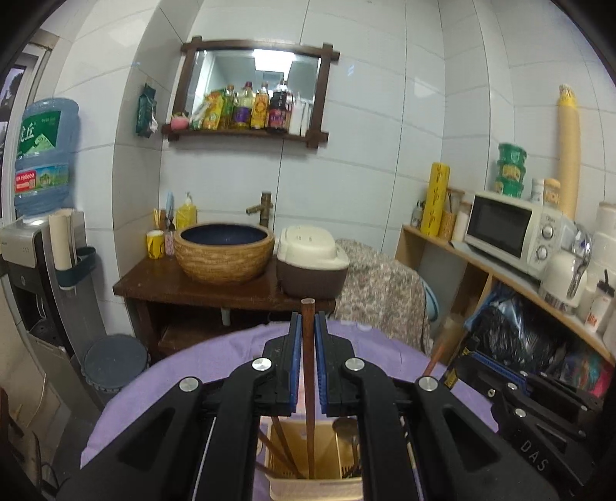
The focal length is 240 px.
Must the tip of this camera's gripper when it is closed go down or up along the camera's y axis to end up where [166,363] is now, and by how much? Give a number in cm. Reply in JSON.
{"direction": "down", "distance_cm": 18.1}

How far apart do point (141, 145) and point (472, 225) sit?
56.08 inches

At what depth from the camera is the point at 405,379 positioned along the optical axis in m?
0.436

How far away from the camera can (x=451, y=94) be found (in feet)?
3.073

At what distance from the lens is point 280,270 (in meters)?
0.727

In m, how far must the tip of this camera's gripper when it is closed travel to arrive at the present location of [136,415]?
0.392

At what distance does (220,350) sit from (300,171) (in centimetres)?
86.5

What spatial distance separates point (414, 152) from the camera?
1.103 metres

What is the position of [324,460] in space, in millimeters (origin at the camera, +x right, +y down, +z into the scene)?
(19, 231, 197)

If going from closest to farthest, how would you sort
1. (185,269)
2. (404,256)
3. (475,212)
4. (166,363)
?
(166,363) < (185,269) < (475,212) < (404,256)

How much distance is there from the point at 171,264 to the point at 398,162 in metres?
1.191

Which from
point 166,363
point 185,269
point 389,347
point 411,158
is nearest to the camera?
point 166,363

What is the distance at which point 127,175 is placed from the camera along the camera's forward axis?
0.640m

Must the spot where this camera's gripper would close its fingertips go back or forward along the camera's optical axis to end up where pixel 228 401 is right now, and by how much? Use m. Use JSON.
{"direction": "back", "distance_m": 0.071}

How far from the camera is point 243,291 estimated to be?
2.434 ft

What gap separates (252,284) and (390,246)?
32.67 inches

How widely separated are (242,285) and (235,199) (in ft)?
1.554

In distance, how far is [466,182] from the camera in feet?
3.114

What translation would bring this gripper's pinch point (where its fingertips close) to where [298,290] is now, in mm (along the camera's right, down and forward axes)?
(-31, 64, 598)

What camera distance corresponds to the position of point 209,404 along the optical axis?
0.063m

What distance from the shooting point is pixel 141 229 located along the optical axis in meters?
0.824

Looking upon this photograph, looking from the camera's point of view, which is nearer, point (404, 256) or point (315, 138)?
point (315, 138)

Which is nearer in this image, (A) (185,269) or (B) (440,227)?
(A) (185,269)

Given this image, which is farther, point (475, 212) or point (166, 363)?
point (475, 212)

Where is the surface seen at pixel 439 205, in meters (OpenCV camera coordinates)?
(0.636, -0.258, 0.995)

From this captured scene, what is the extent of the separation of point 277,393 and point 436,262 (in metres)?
1.337

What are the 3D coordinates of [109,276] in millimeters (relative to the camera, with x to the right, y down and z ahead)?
(-752, 65, 654)
